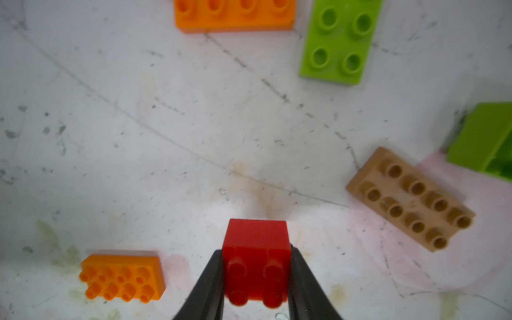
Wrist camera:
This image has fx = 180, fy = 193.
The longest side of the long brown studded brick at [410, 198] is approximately 6.6 centimeters.
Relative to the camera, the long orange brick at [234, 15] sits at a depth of 9.2 centimeters.
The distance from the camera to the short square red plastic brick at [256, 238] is 8.7 centimeters.
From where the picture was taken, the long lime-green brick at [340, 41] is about 8.9 centimeters away.
